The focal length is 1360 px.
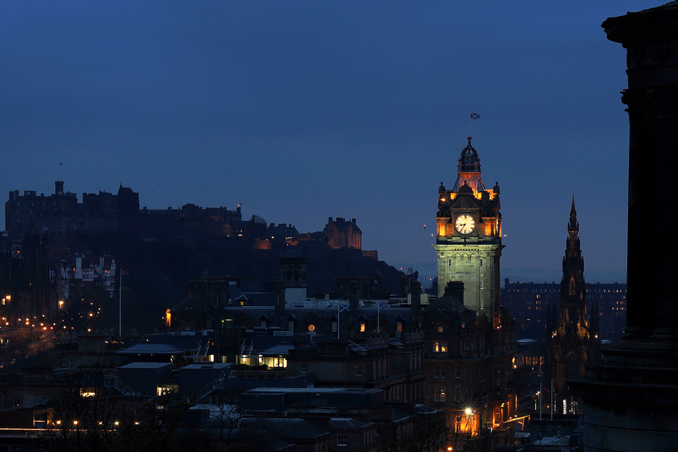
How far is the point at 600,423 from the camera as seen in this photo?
31.9 meters

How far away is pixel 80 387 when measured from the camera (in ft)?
239

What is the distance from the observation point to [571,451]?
44.1 m

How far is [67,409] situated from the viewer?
7223 centimetres

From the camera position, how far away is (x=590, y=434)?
32500 millimetres
